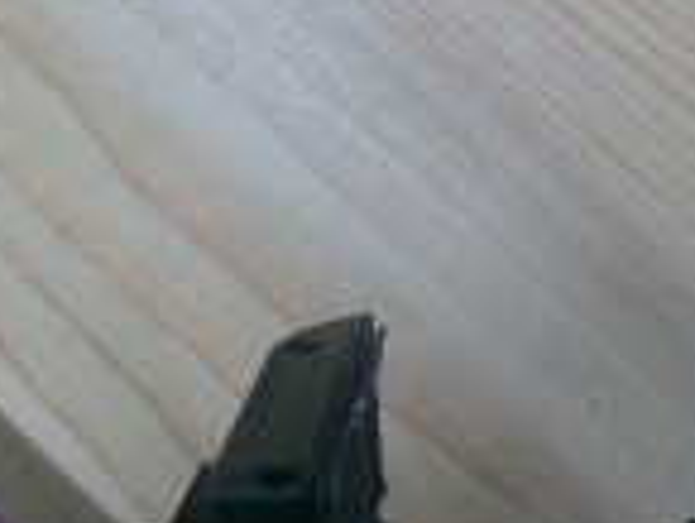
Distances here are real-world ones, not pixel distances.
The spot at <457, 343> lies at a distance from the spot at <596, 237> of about 3 cm.
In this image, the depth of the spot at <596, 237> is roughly 15 cm.
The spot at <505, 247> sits 15 cm from the camera.
